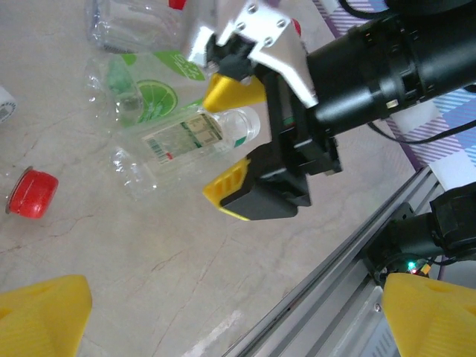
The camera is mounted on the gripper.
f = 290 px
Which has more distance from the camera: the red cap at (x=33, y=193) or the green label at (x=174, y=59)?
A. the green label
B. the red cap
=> A
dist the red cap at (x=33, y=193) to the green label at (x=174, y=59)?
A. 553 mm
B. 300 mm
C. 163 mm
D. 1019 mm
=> C
